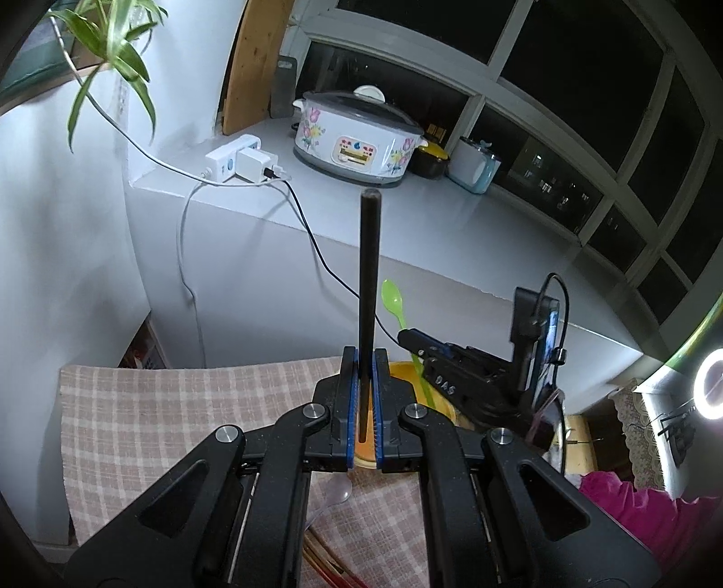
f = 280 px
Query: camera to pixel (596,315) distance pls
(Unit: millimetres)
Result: Close to 562 millimetres.
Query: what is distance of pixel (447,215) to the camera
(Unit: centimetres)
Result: Its depth is about 59.5 centimetres.
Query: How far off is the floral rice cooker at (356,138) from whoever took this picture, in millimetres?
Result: 458 millimetres.
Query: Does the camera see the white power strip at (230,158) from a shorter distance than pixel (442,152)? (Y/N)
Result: Y
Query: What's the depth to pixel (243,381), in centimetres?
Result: Around 37.0 centimetres.
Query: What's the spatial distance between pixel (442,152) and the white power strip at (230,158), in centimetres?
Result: 59.7 centimetres
